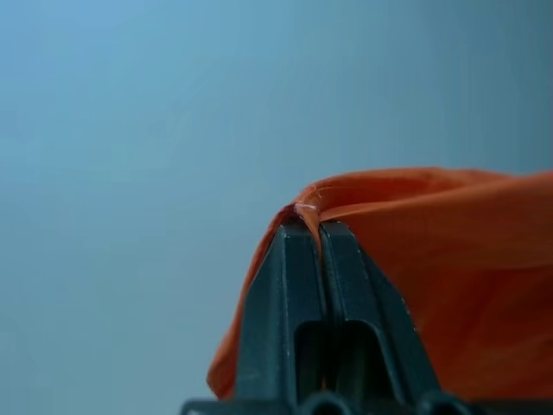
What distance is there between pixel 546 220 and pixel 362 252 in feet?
0.23

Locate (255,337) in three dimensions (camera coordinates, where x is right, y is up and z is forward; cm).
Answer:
(-0.3, -2.3, 6.1)

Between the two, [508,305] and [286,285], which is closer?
[286,285]

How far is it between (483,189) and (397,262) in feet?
0.11

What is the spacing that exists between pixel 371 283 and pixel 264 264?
2.3cm

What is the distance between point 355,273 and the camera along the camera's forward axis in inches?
2.79

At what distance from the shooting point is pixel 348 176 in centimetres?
10.6

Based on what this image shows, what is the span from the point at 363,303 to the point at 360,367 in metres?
0.01

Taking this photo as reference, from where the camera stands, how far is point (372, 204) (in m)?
0.10

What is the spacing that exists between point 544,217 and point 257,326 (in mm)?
98

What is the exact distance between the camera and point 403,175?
4.41 inches

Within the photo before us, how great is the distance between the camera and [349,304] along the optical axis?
65 mm

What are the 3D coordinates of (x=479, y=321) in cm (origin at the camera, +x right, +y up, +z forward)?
(7.8, -4.3, 12.7)

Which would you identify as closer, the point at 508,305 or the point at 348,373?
the point at 348,373

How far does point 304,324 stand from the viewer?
0.202 ft

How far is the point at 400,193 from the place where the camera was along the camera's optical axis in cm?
11.0

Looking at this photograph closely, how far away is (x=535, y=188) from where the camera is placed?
98 mm

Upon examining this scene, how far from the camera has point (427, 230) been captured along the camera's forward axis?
101 mm

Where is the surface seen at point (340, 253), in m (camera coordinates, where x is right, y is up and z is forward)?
(0.015, -0.010, 0.076)

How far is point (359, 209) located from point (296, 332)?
4.9cm
